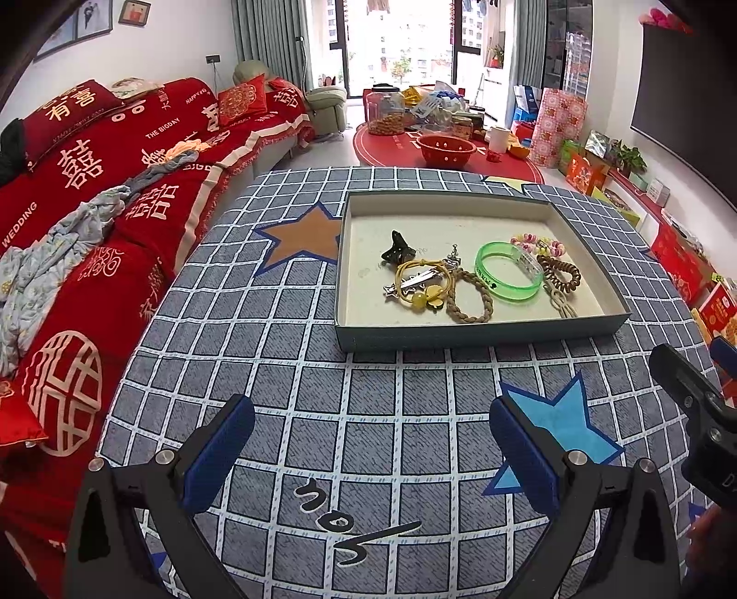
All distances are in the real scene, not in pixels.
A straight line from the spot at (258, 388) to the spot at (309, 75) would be 3407 millimeters long.
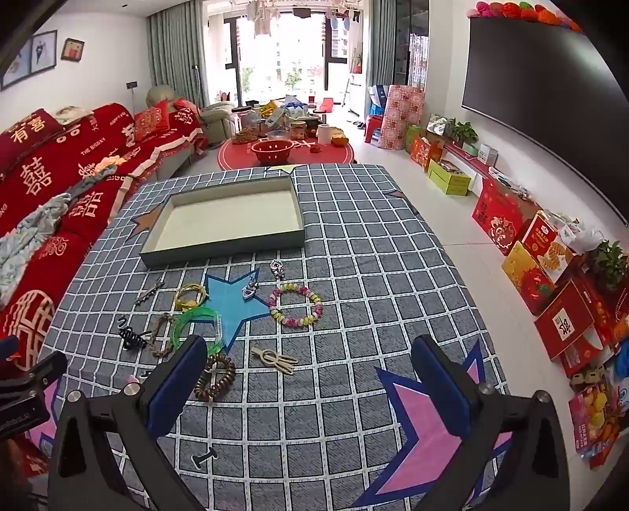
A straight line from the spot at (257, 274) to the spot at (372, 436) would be 264 millimeters long.
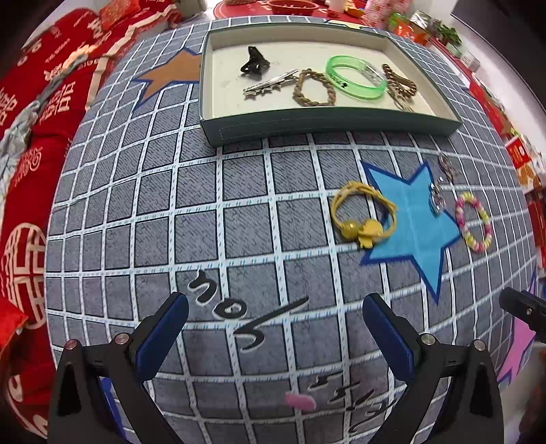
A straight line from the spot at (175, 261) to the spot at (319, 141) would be 151 millimeters long.
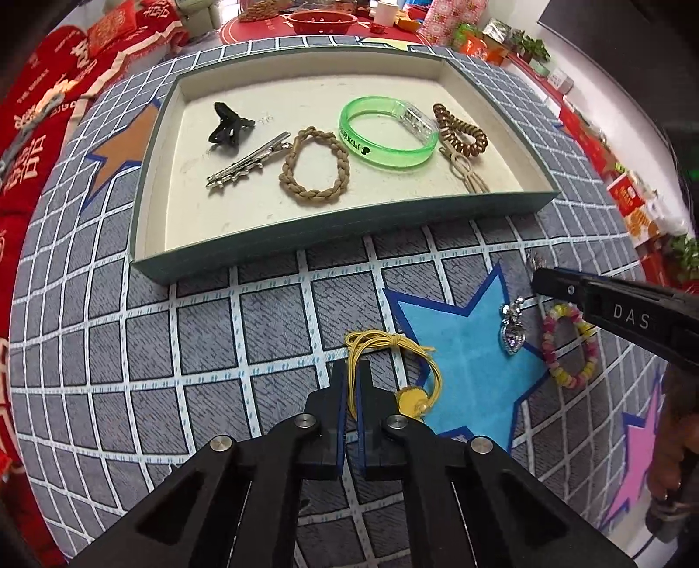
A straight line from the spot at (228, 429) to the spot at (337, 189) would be 120 millimeters long.
